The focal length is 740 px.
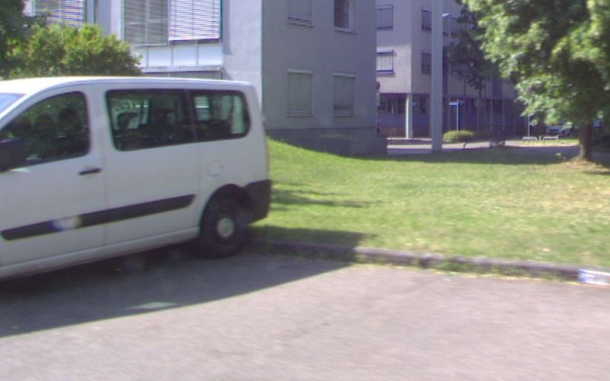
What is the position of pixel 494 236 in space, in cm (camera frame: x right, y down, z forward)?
(220, 54, 849)

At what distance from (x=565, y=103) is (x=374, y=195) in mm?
3840

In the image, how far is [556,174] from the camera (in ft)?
60.0

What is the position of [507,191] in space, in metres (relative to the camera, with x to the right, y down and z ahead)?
(3.87, 0.05, 13.92)

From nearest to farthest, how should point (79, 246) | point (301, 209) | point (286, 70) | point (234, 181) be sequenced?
1. point (79, 246)
2. point (234, 181)
3. point (301, 209)
4. point (286, 70)

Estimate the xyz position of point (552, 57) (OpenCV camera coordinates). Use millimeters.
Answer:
(4026, -2067, 11598)

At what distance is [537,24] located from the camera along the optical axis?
11544mm

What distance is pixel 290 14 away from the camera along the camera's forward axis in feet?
84.0

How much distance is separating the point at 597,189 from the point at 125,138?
9995 mm

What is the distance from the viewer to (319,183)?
15531 millimetres

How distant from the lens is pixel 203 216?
331 inches

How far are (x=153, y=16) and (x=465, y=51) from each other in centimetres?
2892

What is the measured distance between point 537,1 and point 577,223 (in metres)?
4.04

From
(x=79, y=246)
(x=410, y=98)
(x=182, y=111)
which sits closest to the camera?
(x=79, y=246)

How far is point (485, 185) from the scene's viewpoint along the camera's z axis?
15.3 metres

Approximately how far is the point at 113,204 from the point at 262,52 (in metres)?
17.6

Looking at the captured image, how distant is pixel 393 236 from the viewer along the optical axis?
8574mm

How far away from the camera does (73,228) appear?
23.5ft

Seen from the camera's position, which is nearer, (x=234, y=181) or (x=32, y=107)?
(x=32, y=107)

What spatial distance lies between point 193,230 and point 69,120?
5.52 feet

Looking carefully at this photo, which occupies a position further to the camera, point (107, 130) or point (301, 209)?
point (301, 209)

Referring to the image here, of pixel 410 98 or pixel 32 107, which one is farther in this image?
pixel 410 98

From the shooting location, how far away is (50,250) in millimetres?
7028
